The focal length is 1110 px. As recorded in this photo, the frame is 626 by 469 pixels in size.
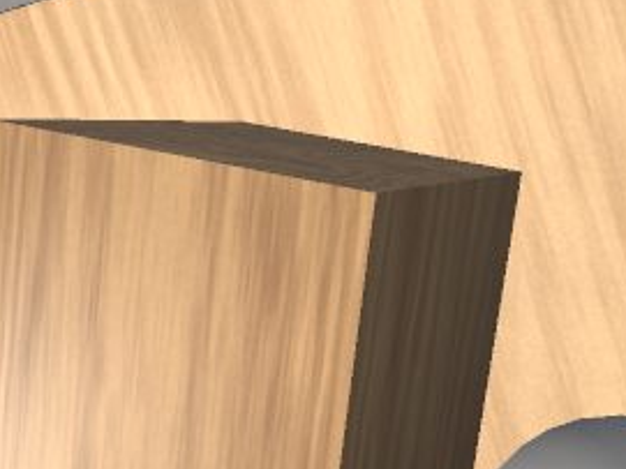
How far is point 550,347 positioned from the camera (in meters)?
0.164

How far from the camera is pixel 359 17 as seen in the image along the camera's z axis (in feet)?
0.564

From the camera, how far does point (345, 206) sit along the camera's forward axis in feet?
0.370

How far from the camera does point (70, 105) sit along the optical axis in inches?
7.69

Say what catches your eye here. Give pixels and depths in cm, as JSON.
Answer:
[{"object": "block", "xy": [222, 403], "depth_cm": 12.1}]

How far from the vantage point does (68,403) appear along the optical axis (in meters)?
0.130

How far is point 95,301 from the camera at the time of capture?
0.127m

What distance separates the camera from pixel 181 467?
124 millimetres
